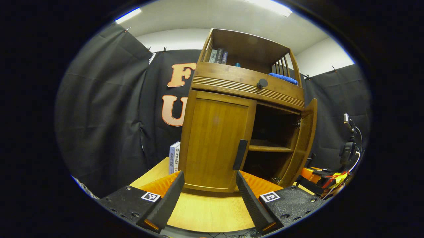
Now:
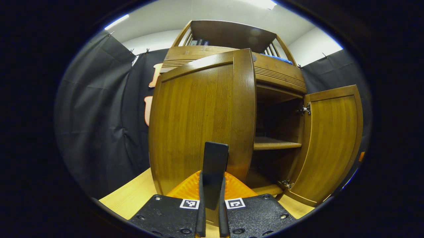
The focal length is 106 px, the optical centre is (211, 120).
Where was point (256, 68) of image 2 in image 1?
[265, 91]
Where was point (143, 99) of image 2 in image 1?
[161, 97]
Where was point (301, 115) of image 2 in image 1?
[296, 128]
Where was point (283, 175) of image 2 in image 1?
[276, 173]
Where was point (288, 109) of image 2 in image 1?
[287, 121]
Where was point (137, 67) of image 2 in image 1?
[155, 65]
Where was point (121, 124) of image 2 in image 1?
[138, 118]
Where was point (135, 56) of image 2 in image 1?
[152, 53]
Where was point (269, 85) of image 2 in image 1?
[272, 104]
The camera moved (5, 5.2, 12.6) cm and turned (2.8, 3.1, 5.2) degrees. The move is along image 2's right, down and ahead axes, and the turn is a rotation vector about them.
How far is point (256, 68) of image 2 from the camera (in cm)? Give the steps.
Same point in image 1: (265, 91)
Lens distortion: too large to triangulate
Depth ≈ 29.6 cm
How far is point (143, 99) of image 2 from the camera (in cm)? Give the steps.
Same point in image 1: (161, 97)
Lens distortion: too large to triangulate
Depth ≈ 83.6 cm
